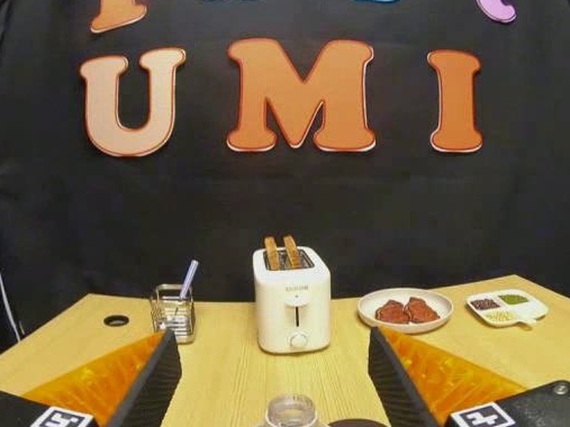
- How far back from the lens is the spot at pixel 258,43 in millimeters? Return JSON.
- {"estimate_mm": 777}
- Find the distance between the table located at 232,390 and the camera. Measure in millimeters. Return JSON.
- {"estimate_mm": 448}
